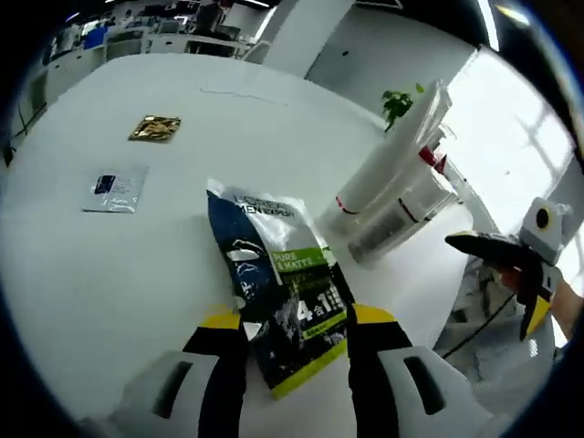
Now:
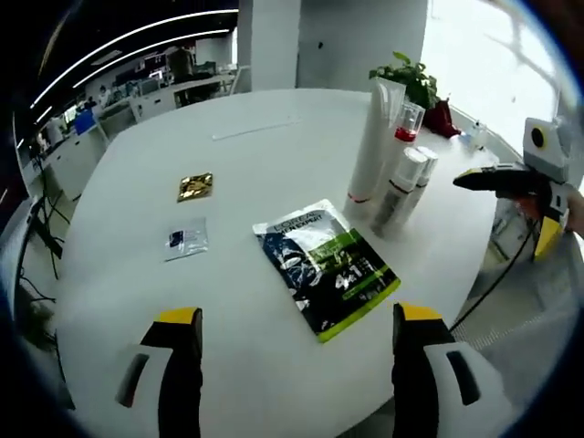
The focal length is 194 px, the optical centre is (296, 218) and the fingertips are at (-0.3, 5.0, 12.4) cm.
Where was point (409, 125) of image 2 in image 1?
[434, 147]
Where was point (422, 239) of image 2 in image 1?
[398, 278]
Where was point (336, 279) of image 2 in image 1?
[298, 306]
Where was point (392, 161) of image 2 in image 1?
[403, 180]
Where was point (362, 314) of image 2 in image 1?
[325, 362]
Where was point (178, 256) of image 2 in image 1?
[98, 209]
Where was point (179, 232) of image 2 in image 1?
[111, 177]
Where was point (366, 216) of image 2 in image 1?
[346, 233]
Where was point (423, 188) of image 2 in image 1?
[426, 223]
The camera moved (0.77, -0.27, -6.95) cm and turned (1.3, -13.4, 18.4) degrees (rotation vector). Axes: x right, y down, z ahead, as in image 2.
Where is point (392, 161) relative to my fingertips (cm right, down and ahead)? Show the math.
In image 1: (403, 180)
Lens distortion: significant, but it mostly cancels in the depth
With the camera's turn undone = (403, 180) rotated by (-1.3, 13.4, -18.4) degrees = (449, 134)
Parallax in x = 449 − 392 = 57 px
Pixels from centre = 449 − 296 = 153 px
Depth = (focal length × move right − pixels from centre × move ahead) / parallax = (194 × 0.77 − 153 × (-6.95)) / 57 = (149.38 − (-1063.35)) / 57 = 1212.73 / 57 = 21.3 cm
Right of the camera ≈ 12.1 cm
Down from the camera ≈ -7.2 cm
Offset = (right, down, depth) − fingertips = (12.1, -7.2, 21.3) − (-0.3, 5.0, 12.4) = (12.4, -12.2, 8.9) cm
Between the fingers? no
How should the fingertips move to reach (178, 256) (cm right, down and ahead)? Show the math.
In image 1: (98, 209)
Lens distortion: too large to triangulate
Estimated depth ≈ 20.9 cm
Right of the camera ≈ -14.9 cm
Down from the camera ≈ 4.8 cm
Offset = (right, down, depth) − fingertips = (-14.9, 4.8, 20.9) − (-0.3, 5.0, 12.4) = (-14.6, -0.2, 8.5) cm
Between the fingers? no
